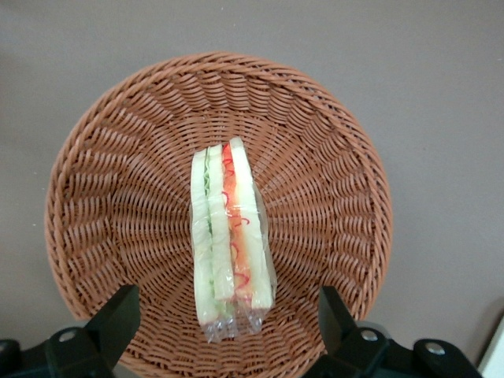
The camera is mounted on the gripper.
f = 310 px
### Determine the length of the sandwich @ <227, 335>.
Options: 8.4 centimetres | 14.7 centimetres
14.7 centimetres

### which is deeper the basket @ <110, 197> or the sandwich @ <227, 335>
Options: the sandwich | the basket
the basket

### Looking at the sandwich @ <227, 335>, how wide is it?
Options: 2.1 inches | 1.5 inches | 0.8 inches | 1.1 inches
2.1 inches

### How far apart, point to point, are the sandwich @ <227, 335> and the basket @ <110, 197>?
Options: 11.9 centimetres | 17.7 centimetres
17.7 centimetres

